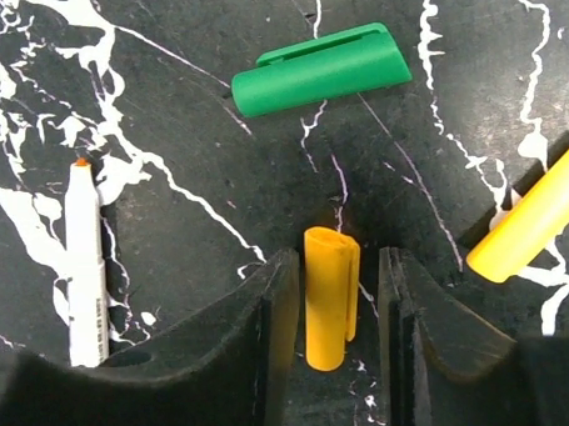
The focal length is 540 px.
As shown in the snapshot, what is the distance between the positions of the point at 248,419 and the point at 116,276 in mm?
98

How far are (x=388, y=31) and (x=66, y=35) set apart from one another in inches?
3.19

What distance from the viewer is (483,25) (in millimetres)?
121

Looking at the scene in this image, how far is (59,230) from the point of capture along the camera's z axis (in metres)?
0.167

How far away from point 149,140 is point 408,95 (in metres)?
0.069

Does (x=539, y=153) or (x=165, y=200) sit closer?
(x=539, y=153)

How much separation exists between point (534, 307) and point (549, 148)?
4.7cm

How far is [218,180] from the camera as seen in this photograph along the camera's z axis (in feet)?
0.494

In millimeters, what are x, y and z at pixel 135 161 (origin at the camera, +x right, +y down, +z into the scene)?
(-39, -14, 154)

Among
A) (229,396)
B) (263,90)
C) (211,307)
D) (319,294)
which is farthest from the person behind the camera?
(319,294)

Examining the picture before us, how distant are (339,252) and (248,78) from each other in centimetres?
5.0

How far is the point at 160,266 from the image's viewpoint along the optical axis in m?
0.165

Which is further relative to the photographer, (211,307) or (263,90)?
(263,90)

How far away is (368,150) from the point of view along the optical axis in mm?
139

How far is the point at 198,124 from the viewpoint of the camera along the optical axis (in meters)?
0.146

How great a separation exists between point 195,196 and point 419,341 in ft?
0.291

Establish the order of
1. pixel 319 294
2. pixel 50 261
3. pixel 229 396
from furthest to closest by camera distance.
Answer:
pixel 50 261, pixel 319 294, pixel 229 396

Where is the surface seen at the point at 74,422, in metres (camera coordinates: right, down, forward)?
(-0.015, 0.015, 0.042)

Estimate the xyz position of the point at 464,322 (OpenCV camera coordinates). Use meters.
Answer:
(0.030, 0.019, 0.088)

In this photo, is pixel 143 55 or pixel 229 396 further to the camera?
pixel 143 55

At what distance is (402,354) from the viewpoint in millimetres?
88

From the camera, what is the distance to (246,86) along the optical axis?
12.9 centimetres

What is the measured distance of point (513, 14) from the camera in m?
0.119
